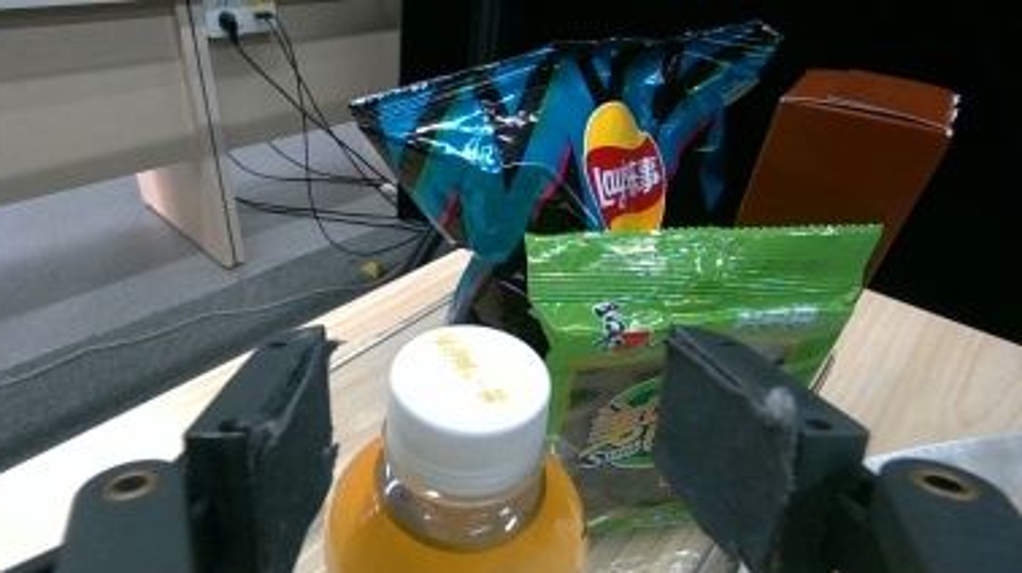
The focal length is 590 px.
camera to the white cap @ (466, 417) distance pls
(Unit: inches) It's about 3.9 inches away.
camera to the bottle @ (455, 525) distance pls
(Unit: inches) It's about 4.3 inches away.
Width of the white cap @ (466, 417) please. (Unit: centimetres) Around 2.7 centimetres across.
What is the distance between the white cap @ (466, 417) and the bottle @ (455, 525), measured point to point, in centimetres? Looks like 2.4 centimetres.
